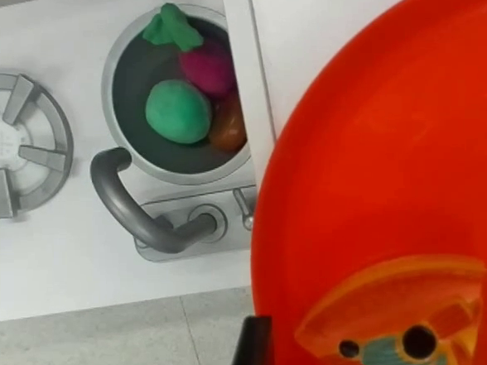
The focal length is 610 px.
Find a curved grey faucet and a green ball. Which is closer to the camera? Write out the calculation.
Curved grey faucet: pixel (153, 231), depth ≈ 45.0 cm
Green ball: pixel (179, 107), depth ≈ 59.4 cm
Depths: 45.0 < 59.4
Closer to the camera: curved grey faucet
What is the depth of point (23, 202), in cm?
60.4
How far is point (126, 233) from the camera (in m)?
0.609
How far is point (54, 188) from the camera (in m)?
0.601
